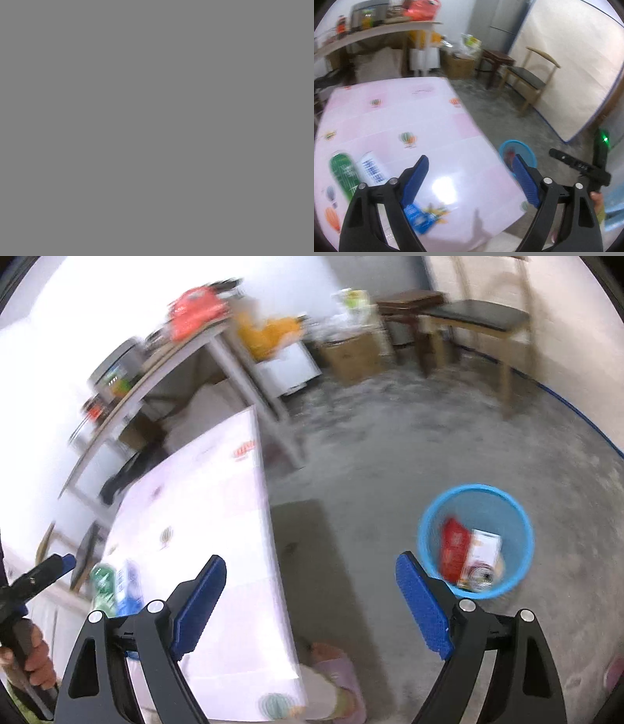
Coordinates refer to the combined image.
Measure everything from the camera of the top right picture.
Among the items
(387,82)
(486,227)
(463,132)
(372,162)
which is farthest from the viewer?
(387,82)

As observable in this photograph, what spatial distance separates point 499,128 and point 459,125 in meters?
0.771

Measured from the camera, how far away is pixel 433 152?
0.931ft

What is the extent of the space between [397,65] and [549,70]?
5.608 ft

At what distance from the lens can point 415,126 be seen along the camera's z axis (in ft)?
1.055

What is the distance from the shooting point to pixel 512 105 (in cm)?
137.5

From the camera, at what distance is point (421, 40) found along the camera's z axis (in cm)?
117.1

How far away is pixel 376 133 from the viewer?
27.1 centimetres

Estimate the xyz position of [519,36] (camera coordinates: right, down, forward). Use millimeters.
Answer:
(726, -1278, 1300)

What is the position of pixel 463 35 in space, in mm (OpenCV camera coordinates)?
(-90, -1532, 1659)

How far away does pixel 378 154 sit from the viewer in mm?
238

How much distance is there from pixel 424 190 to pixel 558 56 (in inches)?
64.56

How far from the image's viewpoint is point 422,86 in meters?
0.447

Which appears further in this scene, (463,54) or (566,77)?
(463,54)

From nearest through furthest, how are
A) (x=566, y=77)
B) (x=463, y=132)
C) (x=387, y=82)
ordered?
1. (x=463, y=132)
2. (x=387, y=82)
3. (x=566, y=77)

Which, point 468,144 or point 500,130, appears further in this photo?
point 500,130

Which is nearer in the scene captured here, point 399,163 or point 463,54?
point 399,163

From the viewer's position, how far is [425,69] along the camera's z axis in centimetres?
71.6

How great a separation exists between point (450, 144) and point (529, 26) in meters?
1.844

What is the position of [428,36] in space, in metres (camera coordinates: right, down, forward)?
(-0.244, -0.522, 0.544)

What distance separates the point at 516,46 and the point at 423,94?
167.2 centimetres

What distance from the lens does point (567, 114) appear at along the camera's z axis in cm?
105.0

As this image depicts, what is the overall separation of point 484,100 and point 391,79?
1003mm
